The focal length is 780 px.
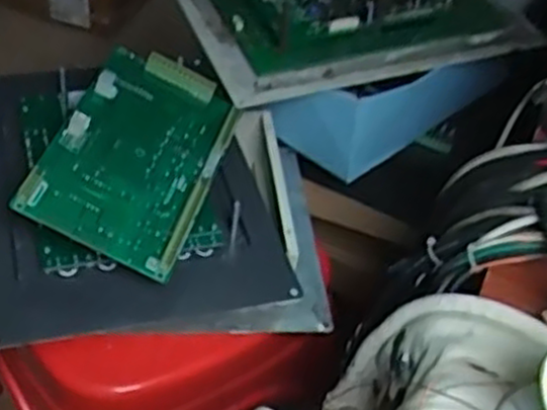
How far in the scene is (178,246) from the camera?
551mm

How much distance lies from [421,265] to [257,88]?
0.825ft

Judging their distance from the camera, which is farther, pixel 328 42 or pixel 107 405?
pixel 328 42

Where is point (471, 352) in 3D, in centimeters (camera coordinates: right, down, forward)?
(9.7, 7.3, 39.5)

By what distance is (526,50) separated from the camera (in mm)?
744

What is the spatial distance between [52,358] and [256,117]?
0.930 ft

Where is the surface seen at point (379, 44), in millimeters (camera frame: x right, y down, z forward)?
(95, -145, 724)

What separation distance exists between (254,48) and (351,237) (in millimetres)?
225

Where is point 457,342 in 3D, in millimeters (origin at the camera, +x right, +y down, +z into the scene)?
(92, 69, 401)

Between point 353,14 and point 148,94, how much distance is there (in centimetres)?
21.1

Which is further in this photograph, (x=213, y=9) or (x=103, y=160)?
(x=213, y=9)

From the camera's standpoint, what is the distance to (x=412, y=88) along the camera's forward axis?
2.390 feet

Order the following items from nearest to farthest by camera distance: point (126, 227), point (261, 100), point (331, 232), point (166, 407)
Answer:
point (126, 227)
point (166, 407)
point (261, 100)
point (331, 232)

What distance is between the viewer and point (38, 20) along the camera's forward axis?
5.033 ft

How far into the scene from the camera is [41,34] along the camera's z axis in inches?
60.65

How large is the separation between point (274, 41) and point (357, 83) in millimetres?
83

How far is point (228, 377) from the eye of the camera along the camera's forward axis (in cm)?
63.0

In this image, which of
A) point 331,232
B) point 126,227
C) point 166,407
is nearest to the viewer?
point 126,227

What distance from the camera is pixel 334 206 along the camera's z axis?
0.811m

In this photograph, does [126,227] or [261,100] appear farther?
[261,100]

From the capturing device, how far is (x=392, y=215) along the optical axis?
80.7 cm

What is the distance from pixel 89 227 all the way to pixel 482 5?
436 mm

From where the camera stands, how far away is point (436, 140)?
0.803 metres
